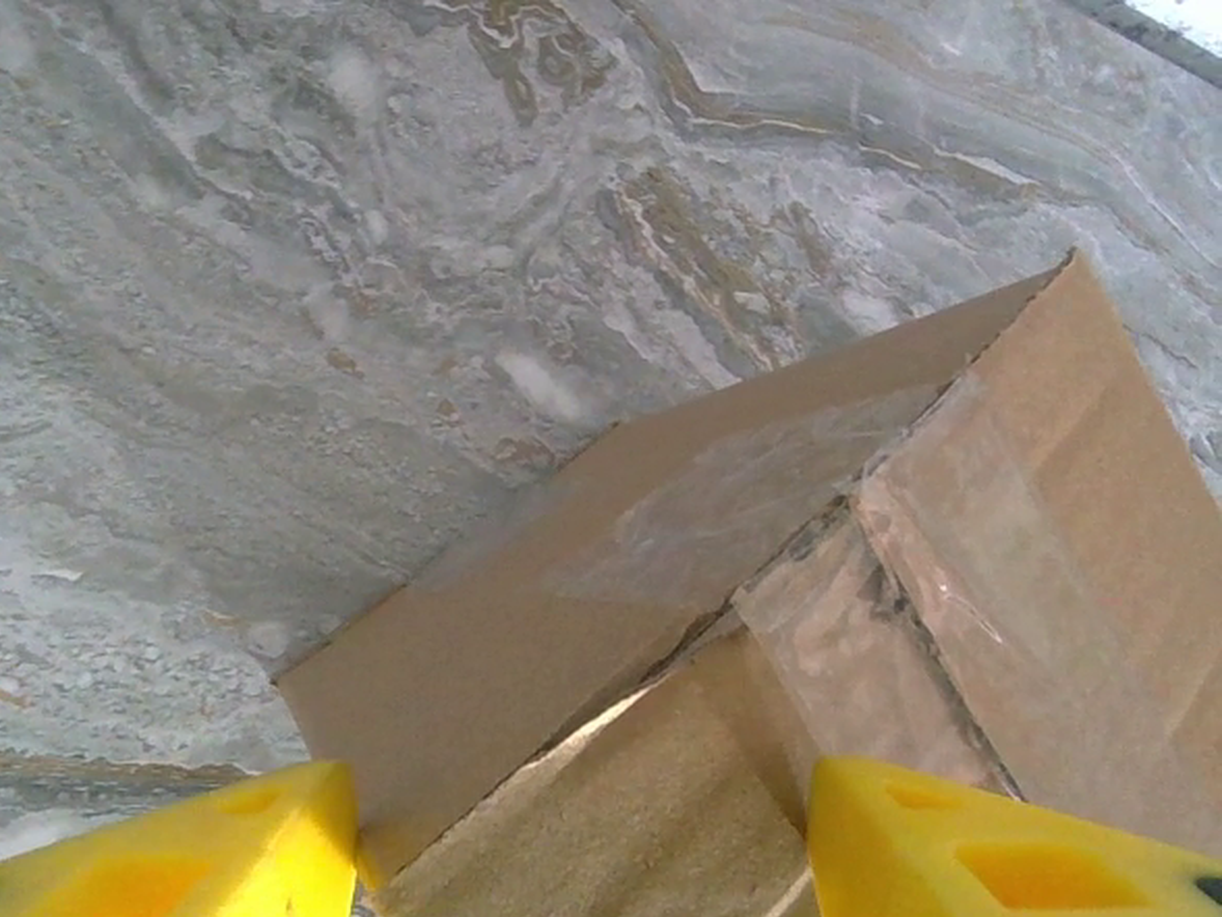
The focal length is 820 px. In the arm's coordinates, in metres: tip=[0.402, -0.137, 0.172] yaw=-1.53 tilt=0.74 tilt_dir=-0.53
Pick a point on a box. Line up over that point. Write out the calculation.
Box: pixel (928, 544)
Where the gripper would land: (579, 805)
Gap right in the image ≈ 0.042 m
Gap up in the image ≈ 0.030 m
Image right, in the arm's axes = (cos(yaw), sin(yaw)) = (cos(-1.53), sin(-1.53)) = (0.041, -0.999)
Image up, in the arm's axes = (-sin(yaw), cos(yaw)) = (0.999, 0.041)
Move = gap right * image right + gap up * image up = 0.042 * (0.041, -0.999) + 0.030 * (0.999, 0.041) = (0.032, -0.041) m
New position = tip + move = (0.402, -0.137) + (0.032, -0.041) = (0.434, -0.178) m
Length of the move = sqrt(0.032^2 + (-0.041)^2) = 0.052 m
Already lined up (within 0.02 m)? 0.052 >= 0.02, so no
